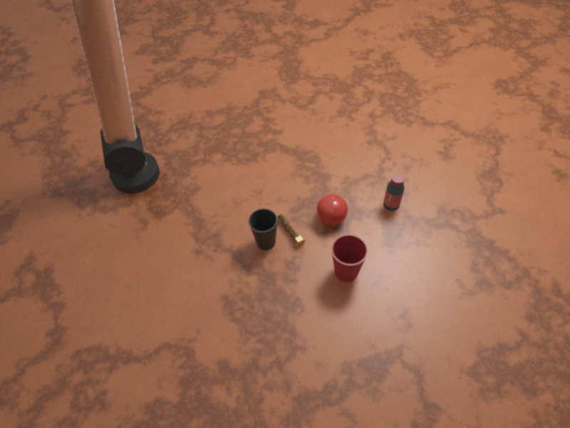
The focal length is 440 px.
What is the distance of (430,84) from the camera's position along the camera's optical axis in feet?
4.622

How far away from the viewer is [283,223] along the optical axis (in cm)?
109.9

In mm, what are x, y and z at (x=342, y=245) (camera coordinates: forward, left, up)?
(993, -129, -70)

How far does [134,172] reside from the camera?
45.16 inches

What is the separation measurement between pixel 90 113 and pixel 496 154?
1.226 metres

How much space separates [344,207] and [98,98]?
61.5 cm

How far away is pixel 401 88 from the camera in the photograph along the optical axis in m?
1.403

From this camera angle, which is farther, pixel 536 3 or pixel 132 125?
pixel 536 3

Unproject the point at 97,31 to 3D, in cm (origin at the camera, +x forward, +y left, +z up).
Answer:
(85.8, 36.5, 35.5)

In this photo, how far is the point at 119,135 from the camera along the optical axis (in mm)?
1063

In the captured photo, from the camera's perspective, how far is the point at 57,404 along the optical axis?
2.907 feet

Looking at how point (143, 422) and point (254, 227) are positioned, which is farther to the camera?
point (254, 227)

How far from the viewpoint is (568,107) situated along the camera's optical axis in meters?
1.321

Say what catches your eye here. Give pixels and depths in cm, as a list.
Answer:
- cup [263, 223]: 106.6 cm
- bolt [291, 230]: 108.2 cm
- bottle [394, 192]: 106.9 cm

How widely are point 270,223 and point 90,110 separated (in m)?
0.767

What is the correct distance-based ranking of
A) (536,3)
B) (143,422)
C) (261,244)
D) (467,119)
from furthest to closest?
(536,3) → (467,119) → (261,244) → (143,422)

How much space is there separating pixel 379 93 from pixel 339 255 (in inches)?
24.93

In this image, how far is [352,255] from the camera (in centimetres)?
101.8
